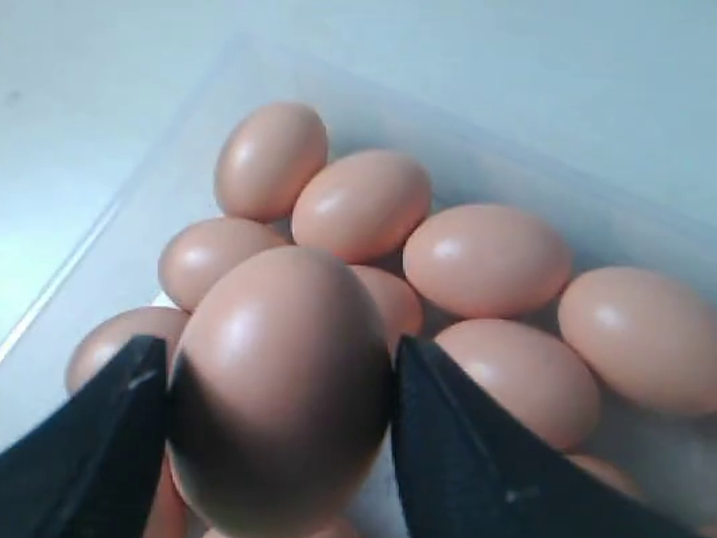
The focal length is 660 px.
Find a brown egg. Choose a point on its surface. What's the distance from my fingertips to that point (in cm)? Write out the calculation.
Where the fingertips would meet: at (285, 382), depth ≈ 12.0 cm
Brown egg: at (635, 322), depth ≈ 20.8 cm
Forward = object depth − fingertip depth = 20.8 − 12.0 = 8.8 cm
Right of the fingertips ≈ 10.8 cm
Down from the fingertips ≈ 0.4 cm
Straight-line distance = √(forward² + right² + down²) = √(8.8² + 10.8² + 0.4²) = 13.9 cm
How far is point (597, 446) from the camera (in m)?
0.23
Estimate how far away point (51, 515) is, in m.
0.07
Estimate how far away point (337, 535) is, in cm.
21.6
